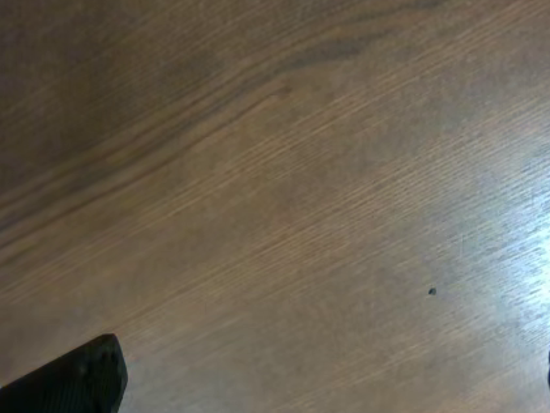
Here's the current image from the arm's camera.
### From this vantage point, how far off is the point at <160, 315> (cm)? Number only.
27.6

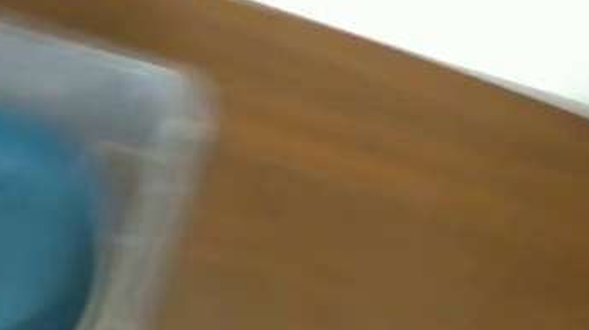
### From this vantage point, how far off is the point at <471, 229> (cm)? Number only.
48.6

